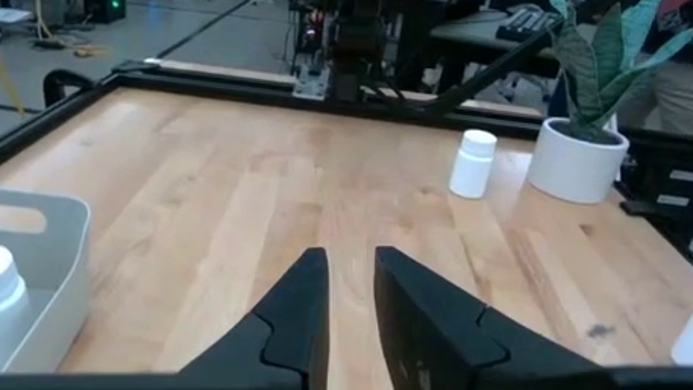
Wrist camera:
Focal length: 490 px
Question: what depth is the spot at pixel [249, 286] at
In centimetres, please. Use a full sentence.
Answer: From where the picture was taken, the spot at pixel [249, 286] is about 39.9 centimetres away.

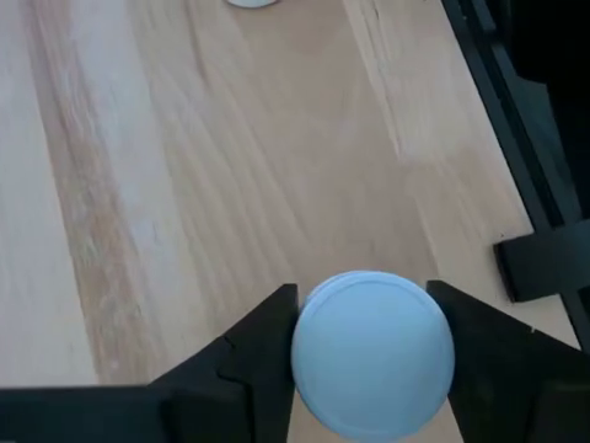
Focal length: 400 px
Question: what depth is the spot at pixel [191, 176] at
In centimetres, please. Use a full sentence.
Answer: From where the picture was taken, the spot at pixel [191, 176] is about 17.1 centimetres away.

